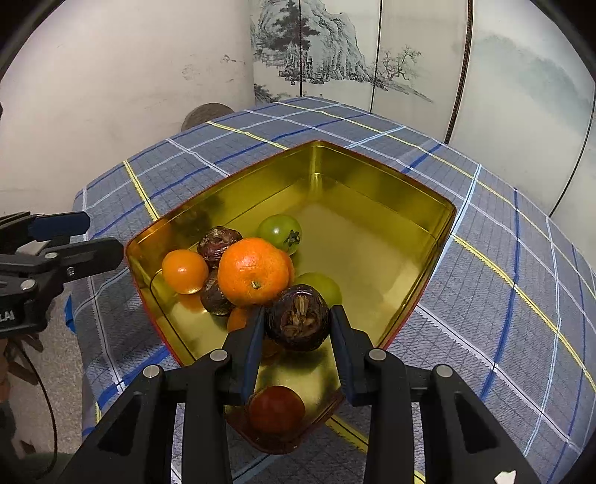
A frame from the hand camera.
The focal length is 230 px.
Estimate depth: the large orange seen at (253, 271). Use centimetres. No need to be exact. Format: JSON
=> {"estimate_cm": 11}
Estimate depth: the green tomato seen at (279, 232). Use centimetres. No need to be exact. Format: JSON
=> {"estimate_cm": 17}
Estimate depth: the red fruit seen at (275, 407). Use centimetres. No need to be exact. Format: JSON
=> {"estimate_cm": 10}
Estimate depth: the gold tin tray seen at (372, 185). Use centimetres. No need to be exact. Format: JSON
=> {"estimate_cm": 23}
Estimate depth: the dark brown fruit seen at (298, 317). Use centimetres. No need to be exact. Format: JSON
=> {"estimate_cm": 11}
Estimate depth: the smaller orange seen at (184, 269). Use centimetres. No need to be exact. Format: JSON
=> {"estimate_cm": 15}
